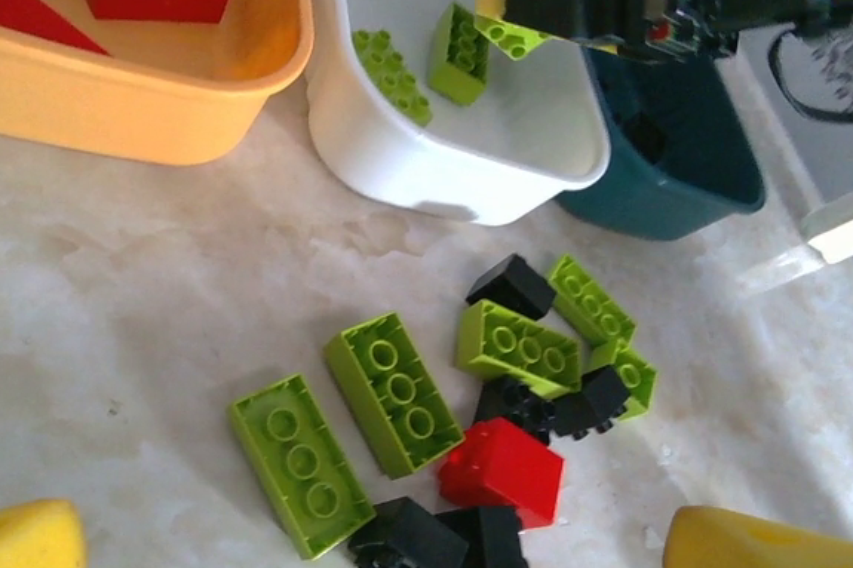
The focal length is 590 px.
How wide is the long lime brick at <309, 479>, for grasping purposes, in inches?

approximately 1.3 inches

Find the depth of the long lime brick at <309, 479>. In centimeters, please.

approximately 22.2 centimeters

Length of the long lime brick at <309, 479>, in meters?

approximately 0.063 meters

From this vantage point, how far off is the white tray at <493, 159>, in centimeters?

approximately 26.2 centimeters

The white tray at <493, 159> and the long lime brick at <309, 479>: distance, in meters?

approximately 0.159 meters

